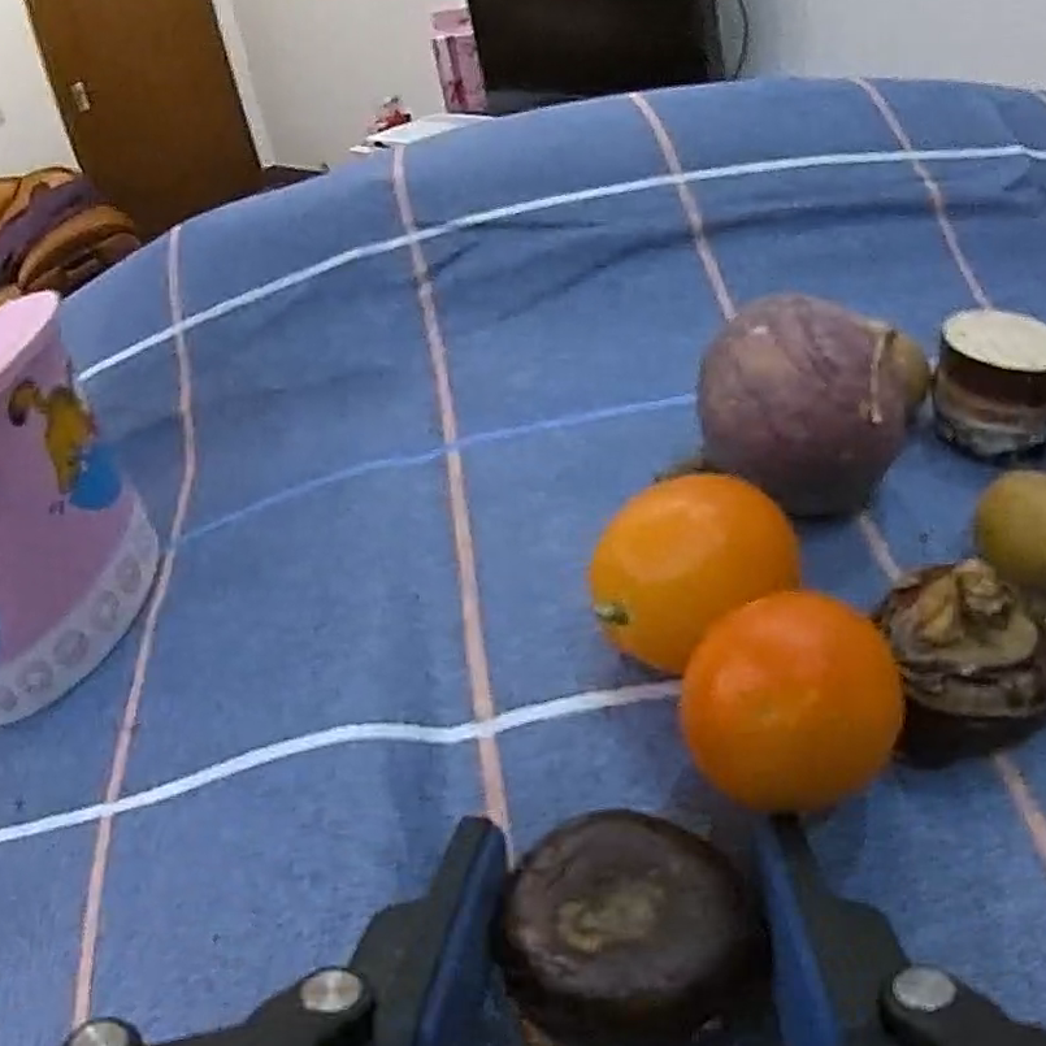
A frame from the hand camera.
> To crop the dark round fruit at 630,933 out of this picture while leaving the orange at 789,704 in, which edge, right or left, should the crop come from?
Left
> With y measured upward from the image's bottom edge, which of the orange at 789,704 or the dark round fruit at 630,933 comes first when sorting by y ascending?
The dark round fruit
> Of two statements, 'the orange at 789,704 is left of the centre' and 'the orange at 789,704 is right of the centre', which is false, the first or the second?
The first
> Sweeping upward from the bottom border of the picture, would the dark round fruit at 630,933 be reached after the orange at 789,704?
No
